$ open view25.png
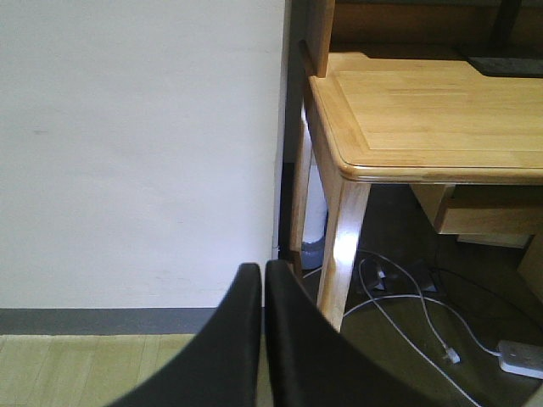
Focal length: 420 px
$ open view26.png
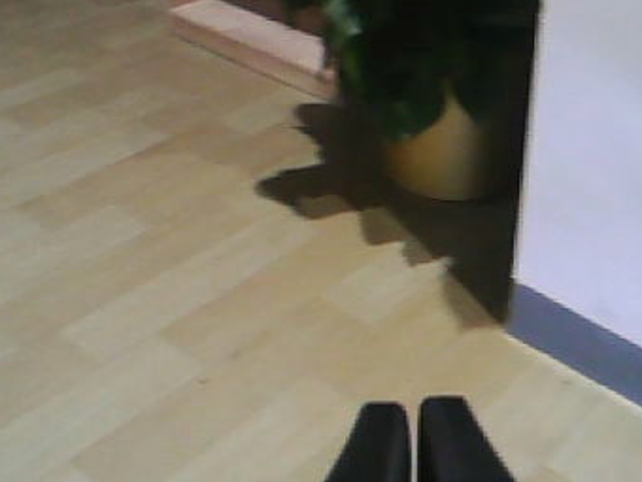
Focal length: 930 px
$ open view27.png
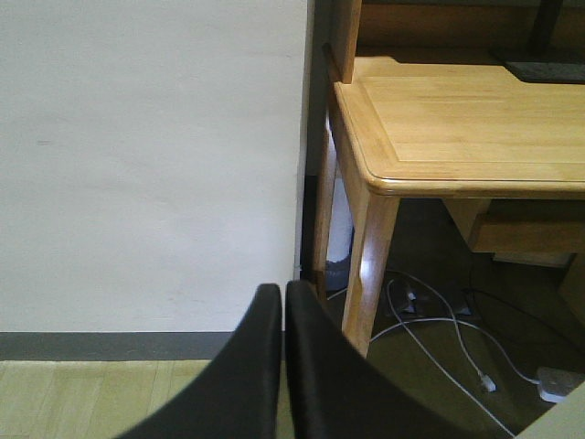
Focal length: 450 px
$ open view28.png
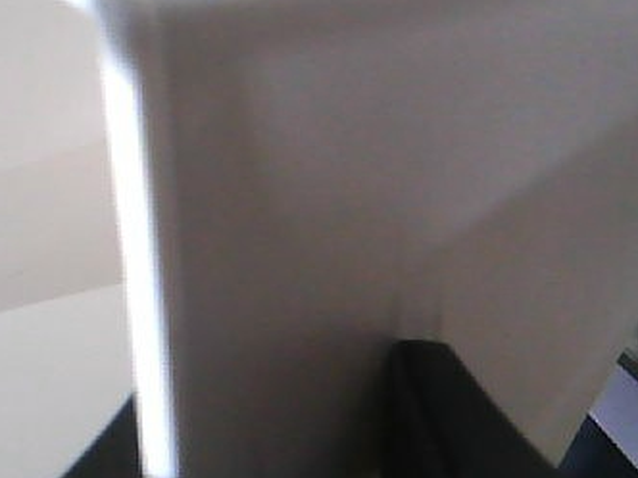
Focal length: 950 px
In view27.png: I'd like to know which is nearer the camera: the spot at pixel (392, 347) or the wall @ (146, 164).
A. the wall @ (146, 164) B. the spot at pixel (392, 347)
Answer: A. the wall @ (146, 164)
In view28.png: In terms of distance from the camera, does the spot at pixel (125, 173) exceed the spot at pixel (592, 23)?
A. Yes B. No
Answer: B. No
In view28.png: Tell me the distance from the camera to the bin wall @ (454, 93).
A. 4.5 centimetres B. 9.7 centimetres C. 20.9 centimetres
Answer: B. 9.7 centimetres
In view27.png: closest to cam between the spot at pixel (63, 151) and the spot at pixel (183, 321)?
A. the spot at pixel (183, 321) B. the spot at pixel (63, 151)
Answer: B. the spot at pixel (63, 151)
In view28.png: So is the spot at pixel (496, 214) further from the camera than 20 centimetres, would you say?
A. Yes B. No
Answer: B. No
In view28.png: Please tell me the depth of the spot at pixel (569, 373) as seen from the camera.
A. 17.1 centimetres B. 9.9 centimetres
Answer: A. 17.1 centimetres
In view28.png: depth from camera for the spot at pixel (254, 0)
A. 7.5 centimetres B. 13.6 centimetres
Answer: A. 7.5 centimetres
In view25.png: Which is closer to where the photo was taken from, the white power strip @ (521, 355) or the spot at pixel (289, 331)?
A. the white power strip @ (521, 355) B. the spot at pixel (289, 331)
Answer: B. the spot at pixel (289, 331)
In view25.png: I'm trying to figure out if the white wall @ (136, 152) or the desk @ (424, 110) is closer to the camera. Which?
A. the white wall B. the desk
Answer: B. the desk
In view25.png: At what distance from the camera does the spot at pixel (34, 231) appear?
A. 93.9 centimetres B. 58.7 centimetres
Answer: A. 93.9 centimetres
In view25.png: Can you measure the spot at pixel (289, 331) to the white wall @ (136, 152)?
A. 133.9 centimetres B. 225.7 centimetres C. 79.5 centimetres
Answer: C. 79.5 centimetres
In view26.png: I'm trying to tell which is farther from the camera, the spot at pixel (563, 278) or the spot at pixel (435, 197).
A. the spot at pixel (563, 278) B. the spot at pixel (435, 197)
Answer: B. the spot at pixel (435, 197)
